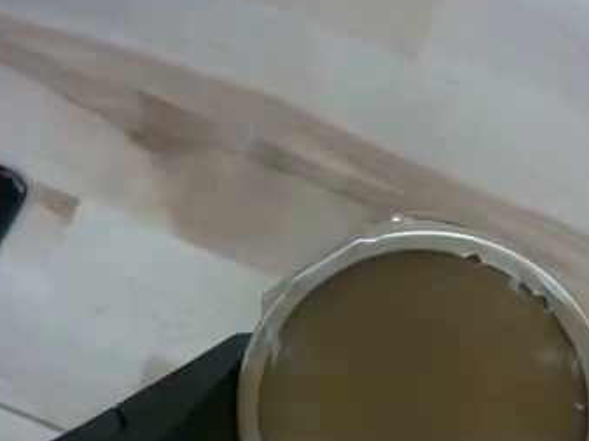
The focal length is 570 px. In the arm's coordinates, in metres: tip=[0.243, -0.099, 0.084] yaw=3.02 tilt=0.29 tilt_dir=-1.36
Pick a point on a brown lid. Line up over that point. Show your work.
Brown lid: pixel (418, 413)
Going straight down, the gripper lands at: (428, 363)
Gap right in the image ≈ -0.002 m
Gap up in the image ≈ -0.003 m
Image right, in the arm's axes = (cos(yaw), sin(yaw)) = (cos(3.02), sin(3.02)) = (-0.993, 0.121)
Image up, in the arm's axes = (-sin(yaw), cos(yaw)) = (-0.121, -0.993)
Move = gap right · image right + gap up · image up = -0.002 · (-0.993, 0.121) + (-0.003) · (-0.121, -0.993) = (0.002, 0.003) m
Target = tip + move = (0.243, -0.099) + (0.002, 0.003) = (0.245, -0.096) m
Length of the move = √(0.002² + 0.003²) = 0.004 m
Lined up before moving (within 0.02 m)? 0.004 < 0.02, so yes
